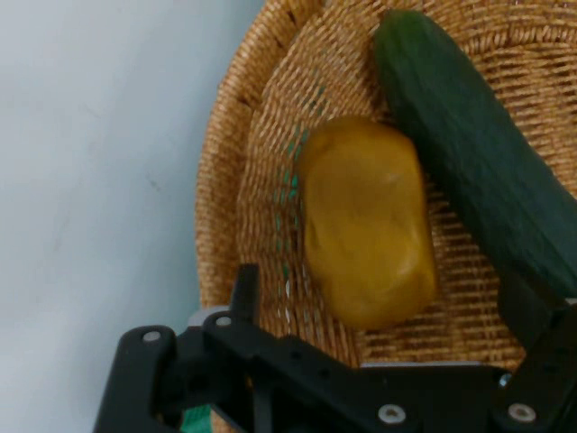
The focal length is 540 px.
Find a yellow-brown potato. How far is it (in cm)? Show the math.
Pixel: (368, 222)
Endpoints: (348, 115), (380, 328)
Size in the image = √((380 - 348)² + (328 - 115)²) = 215 px
Real size ≈ 9.0 cm
Distance from the camera = focal length × real size / size in the image = 540 × 9.0 / 215 = 22.6 cm
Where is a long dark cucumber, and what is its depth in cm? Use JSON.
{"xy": [477, 144], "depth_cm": 20.9}
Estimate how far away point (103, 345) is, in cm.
29.6
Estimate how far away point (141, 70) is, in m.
0.324
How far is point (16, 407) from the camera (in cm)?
30.3
